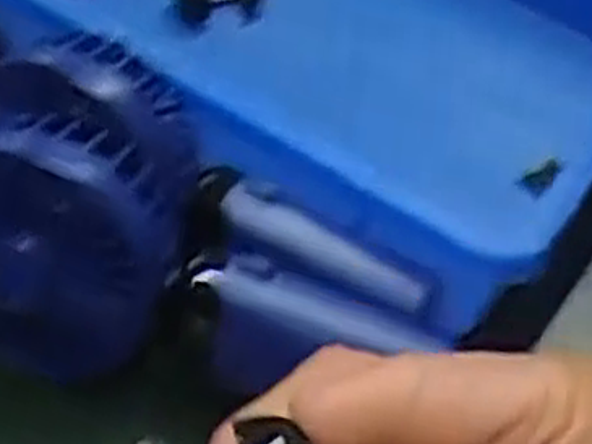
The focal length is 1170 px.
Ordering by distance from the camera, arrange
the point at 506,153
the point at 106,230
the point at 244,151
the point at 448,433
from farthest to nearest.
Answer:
the point at 506,153 → the point at 244,151 → the point at 106,230 → the point at 448,433

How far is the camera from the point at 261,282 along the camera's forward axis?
1.250ft

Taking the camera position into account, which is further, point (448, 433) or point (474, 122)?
point (474, 122)

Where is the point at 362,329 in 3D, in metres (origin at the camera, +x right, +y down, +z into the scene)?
(0.022, 0.035, 0.382)

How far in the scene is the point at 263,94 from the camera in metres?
0.544

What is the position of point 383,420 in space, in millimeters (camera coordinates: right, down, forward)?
(17, 39, 234)

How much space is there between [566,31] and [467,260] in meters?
0.230

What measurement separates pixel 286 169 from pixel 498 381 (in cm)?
18.6

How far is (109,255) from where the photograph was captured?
0.375 m

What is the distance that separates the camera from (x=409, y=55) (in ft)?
1.816

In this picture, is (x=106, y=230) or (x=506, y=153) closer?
(x=106, y=230)

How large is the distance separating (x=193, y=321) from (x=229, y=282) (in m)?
0.019

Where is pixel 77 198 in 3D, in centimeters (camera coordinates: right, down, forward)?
(-6.9, -0.7, 36.5)

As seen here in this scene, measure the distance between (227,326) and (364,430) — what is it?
156 millimetres

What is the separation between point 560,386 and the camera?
24.0cm

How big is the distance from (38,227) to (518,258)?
0.157 meters

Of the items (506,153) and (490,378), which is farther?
(506,153)

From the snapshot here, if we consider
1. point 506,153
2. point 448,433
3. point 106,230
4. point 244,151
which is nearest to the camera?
point 448,433

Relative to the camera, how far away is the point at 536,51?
565 mm

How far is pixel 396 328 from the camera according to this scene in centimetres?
38.4

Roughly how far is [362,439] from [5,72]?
224mm

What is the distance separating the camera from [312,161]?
1.345 ft

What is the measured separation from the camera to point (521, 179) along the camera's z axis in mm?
512
